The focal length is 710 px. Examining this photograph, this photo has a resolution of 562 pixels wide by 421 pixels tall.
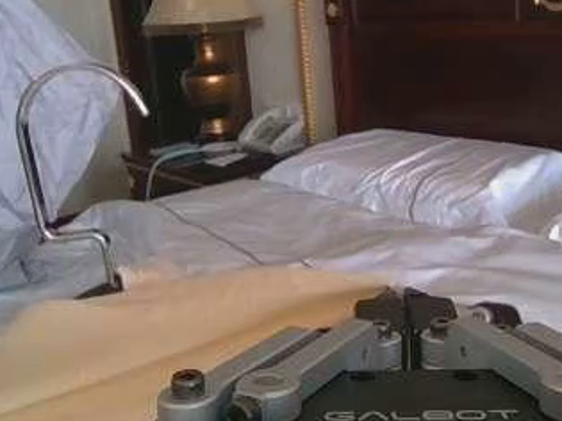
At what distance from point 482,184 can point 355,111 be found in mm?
855

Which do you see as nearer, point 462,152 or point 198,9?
point 462,152

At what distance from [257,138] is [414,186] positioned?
2.866ft

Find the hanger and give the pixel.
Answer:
(25, 141)

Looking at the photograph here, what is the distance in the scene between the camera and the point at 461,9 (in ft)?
6.082

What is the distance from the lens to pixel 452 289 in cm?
101.9

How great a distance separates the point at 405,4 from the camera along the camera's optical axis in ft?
6.574

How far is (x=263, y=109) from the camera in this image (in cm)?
281.9

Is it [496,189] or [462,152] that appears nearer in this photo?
[496,189]

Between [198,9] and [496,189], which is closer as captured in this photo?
[496,189]

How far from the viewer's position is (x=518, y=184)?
1.551 m

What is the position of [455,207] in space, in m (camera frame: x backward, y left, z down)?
(-1.540, -0.391, -0.007)

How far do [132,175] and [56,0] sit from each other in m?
1.412

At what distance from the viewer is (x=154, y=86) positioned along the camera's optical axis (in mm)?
3771

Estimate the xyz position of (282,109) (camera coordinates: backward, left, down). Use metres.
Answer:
(-2.530, -0.010, -0.366)

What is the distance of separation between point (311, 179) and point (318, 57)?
0.732m

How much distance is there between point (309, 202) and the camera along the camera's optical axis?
5.297 ft

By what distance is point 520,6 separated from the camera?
170.0 centimetres
